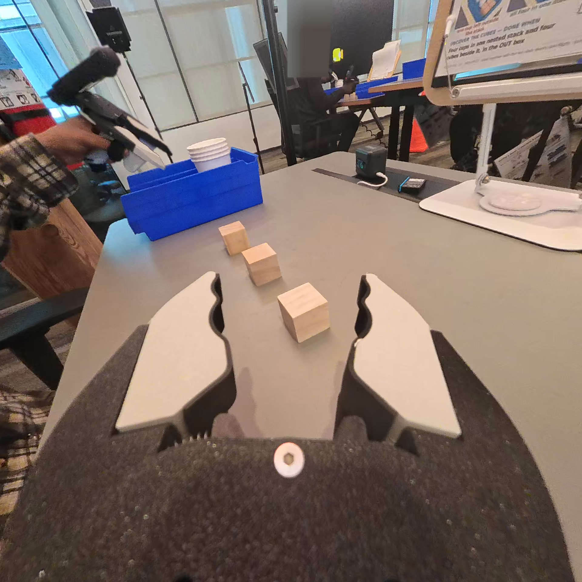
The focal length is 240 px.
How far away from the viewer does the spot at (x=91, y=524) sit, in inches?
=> 1.6 in
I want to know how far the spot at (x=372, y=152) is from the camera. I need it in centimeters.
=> 54.5 cm
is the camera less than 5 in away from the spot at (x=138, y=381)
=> yes
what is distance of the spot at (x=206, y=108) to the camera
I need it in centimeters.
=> 434.3 cm
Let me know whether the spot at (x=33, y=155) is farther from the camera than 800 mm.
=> no
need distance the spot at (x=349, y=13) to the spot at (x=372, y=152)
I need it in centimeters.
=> 459.5 cm
